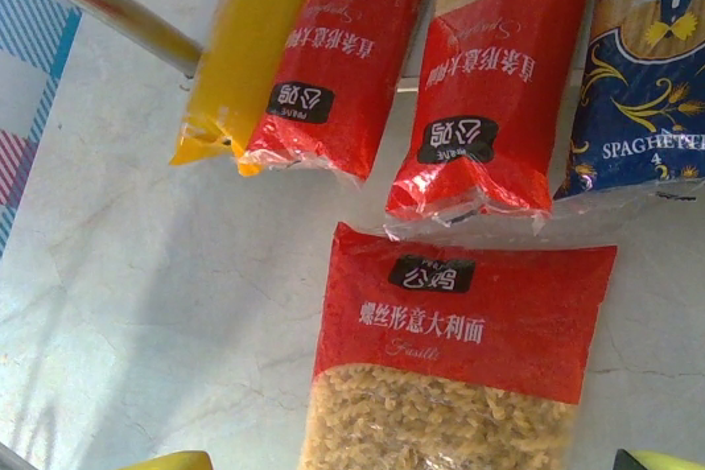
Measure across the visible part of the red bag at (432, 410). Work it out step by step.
Real size ≈ 15.2 cm
Edge pixels: (312, 389), (571, 435)
Apparent size = √((571 − 312)² + (435 − 389)²) = 263 px
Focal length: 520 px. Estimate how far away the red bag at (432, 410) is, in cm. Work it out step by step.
Depth = focal length × real size ÷ apparent size = 520 × 15.2 ÷ 263 = 30.1 cm
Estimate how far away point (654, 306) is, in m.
0.279
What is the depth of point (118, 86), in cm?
55.0
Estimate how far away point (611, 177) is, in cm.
21.6
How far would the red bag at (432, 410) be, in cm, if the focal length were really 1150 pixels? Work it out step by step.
Depth = focal length × real size ÷ apparent size = 1150 × 15.2 ÷ 263 = 66.5 cm
